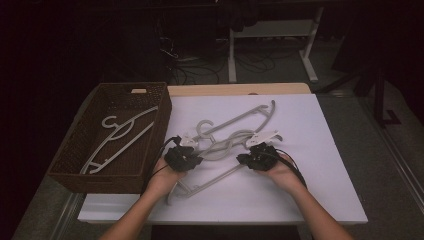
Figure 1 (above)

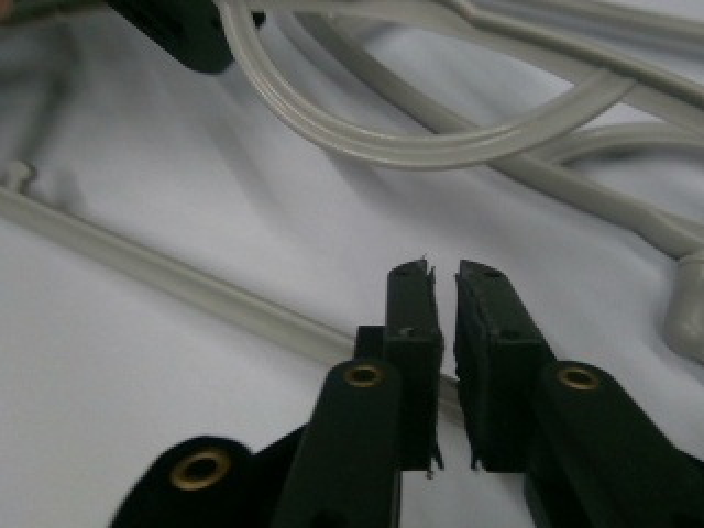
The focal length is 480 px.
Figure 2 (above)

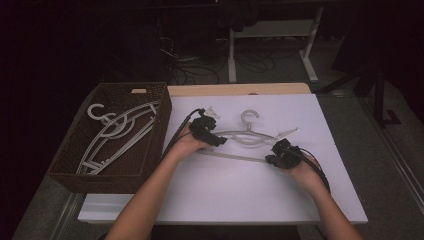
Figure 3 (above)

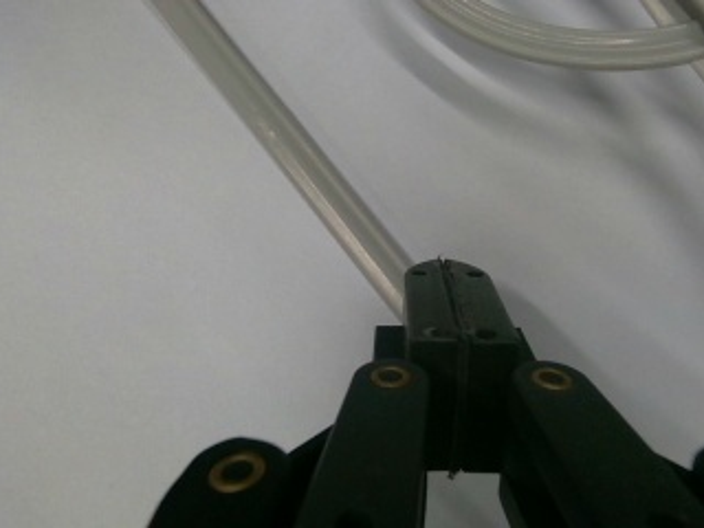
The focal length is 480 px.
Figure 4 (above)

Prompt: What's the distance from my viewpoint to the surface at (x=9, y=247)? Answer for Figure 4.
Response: Around 134 mm.

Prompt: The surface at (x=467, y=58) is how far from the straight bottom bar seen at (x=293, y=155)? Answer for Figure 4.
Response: Around 58 mm.

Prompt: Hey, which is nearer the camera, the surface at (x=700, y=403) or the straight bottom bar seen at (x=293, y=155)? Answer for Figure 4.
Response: The surface at (x=700, y=403).

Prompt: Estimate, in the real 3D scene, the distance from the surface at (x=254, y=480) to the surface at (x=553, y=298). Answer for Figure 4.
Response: Around 85 mm.

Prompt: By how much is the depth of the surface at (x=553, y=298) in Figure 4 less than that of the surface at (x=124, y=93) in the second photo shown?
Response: 96 mm.

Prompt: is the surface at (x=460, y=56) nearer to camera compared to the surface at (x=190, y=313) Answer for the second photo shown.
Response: No.

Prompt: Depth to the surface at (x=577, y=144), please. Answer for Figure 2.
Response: Around 159 mm.

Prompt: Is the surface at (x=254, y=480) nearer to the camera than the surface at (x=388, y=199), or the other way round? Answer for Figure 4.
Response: The surface at (x=254, y=480).

